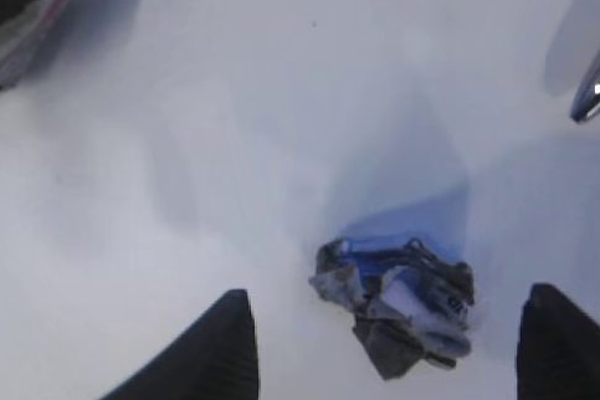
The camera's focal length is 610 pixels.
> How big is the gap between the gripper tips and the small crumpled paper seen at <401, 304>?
0.4 centimetres
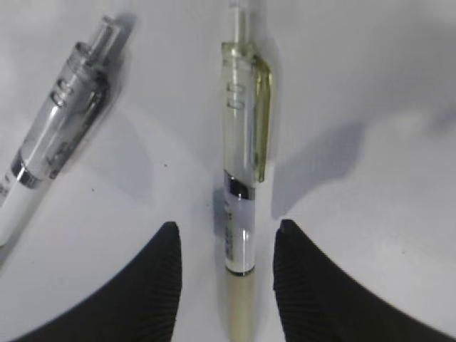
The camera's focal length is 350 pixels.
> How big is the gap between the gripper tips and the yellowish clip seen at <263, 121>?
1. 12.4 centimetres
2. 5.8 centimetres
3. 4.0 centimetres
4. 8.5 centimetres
3.
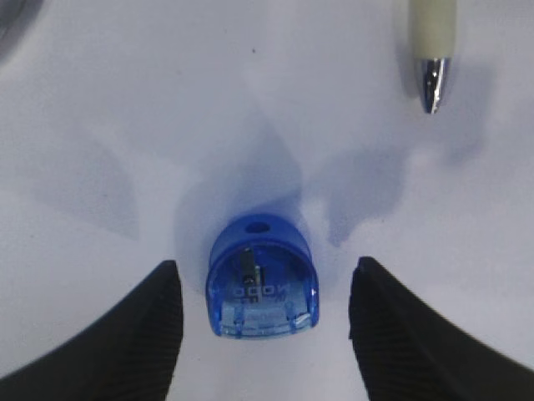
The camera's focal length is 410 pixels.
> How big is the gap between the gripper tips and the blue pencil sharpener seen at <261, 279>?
0.7 centimetres
